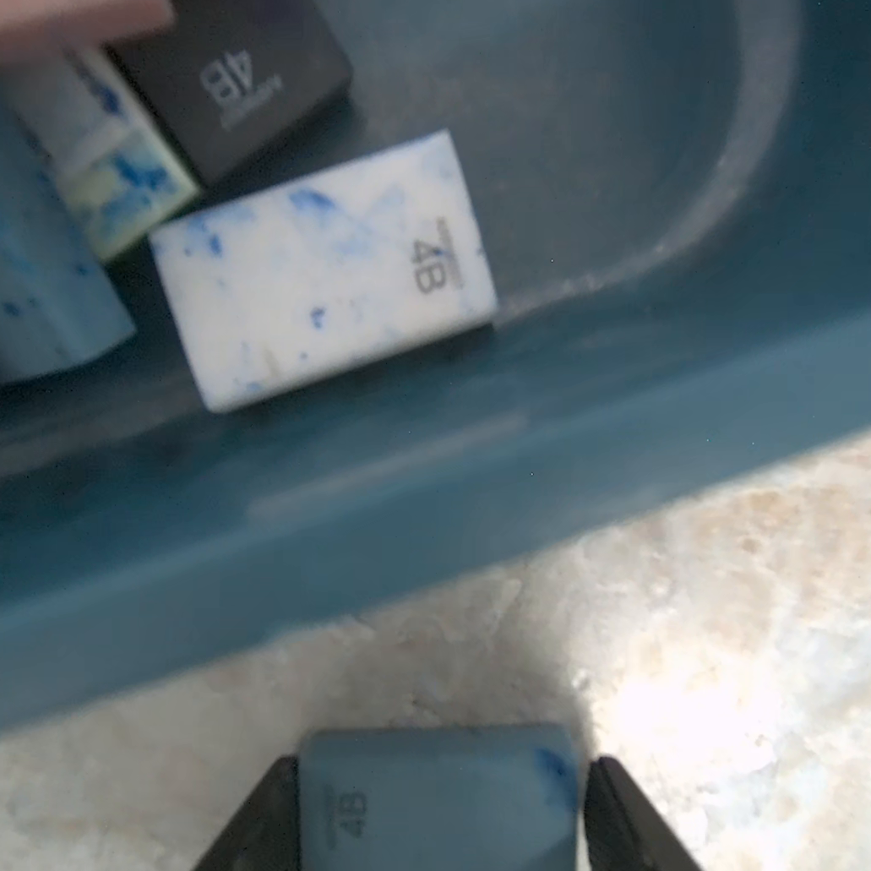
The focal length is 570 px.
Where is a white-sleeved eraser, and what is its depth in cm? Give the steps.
Position in the image: (336, 270)
Opposite edges: (177, 323), (477, 224)
Size in pixels = sqrt((477 - 177)**2 + (323 - 224)**2) = 316 px
Real size ~ 4.3 cm
Distance from the camera = focal length * real size / size in pixels = 570 * 4.3 / 316 = 7.8 cm
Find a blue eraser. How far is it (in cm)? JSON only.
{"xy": [438, 816], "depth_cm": 8.8}
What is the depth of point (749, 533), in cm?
9.8
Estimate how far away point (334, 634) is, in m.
0.096
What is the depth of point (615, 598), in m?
0.098
